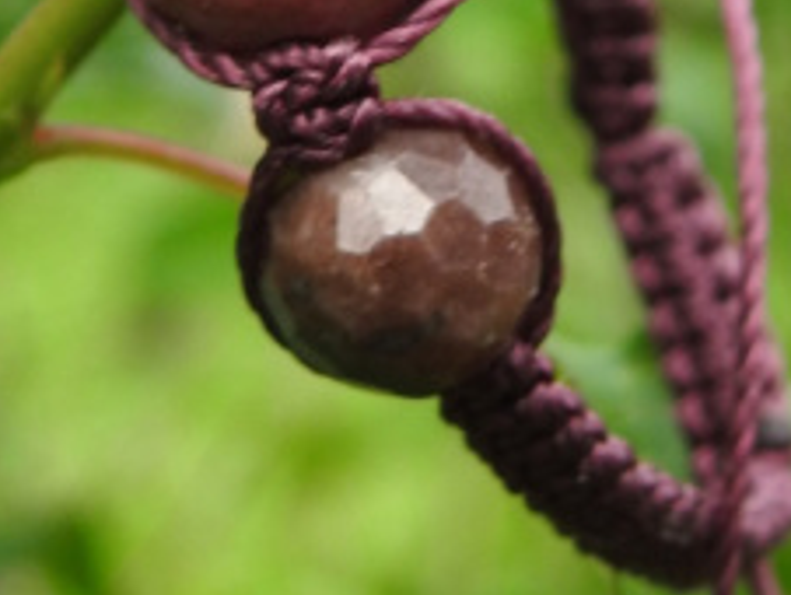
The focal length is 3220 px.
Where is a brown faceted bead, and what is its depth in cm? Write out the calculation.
Position in the image: (404, 260)
Edges: (271, 323), (530, 201)
Span in pixels = √((530 − 271)² + (323 − 201)²) = 286 px
Actual span ≈ 1.2 cm
Depth = focal length × actual span ÷ span in pixels = 3220 × 1.2 ÷ 286 = 13.5 cm
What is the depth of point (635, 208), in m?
0.159
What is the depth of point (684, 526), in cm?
14.9
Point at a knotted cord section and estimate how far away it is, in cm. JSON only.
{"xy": [635, 190], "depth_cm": 15.9}
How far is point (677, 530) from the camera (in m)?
0.149
